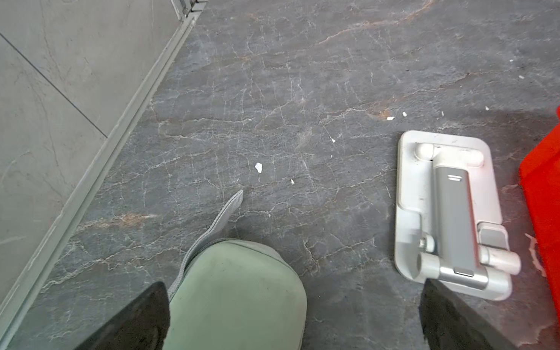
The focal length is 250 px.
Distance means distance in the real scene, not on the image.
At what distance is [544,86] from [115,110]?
0.48m

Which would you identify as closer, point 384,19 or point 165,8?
point 384,19

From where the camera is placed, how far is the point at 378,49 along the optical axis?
0.926 feet

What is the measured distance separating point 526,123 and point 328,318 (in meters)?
0.22

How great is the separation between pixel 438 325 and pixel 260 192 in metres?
0.15

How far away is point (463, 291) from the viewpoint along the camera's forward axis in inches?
5.93

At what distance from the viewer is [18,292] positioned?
9.50 inches

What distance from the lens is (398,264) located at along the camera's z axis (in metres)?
0.17

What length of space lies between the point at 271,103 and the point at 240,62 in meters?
0.09

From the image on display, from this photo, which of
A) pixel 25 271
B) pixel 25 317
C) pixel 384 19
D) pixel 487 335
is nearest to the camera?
pixel 487 335

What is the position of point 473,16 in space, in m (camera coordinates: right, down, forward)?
(0.237, -0.181, 0.284)

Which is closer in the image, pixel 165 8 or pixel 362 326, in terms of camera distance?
pixel 362 326

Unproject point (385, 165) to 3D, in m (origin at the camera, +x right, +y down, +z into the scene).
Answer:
(0.089, -0.008, 0.208)

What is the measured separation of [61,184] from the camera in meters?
0.28

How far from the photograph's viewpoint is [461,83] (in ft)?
0.78

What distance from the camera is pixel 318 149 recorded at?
228 millimetres

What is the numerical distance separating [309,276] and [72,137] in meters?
0.29

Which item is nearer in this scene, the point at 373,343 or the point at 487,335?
the point at 487,335

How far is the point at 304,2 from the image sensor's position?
1.195ft

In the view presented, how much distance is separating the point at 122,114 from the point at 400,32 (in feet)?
1.22

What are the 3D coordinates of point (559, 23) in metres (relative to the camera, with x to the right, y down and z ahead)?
(0.314, -0.158, 0.255)

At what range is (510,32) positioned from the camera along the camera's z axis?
0.857ft

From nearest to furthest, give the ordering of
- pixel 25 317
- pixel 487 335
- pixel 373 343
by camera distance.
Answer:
1. pixel 487 335
2. pixel 373 343
3. pixel 25 317
